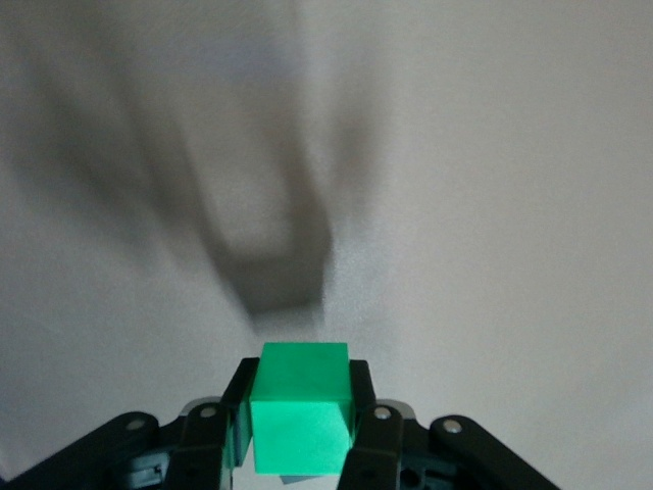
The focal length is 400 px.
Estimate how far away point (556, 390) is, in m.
0.241
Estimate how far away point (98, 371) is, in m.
0.191
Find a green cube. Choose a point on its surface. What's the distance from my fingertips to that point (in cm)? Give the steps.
Where the fingertips would meet: pixel (304, 398), depth ~ 16.4 cm
Green cube: pixel (300, 400), depth ~ 12.9 cm
Ahead = object depth - fingertip depth = 12.9 - 16.4 = -3.5 cm
Right of the fingertips ~ 0.1 cm
Down from the fingertips ~ -1.3 cm
Total distance = sqrt(ahead**2 + right**2 + down**2) = sqrt((-3.5)**2 + 0.1**2 + (-1.3)**2) = 3.7 cm
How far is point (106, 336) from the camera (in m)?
0.181
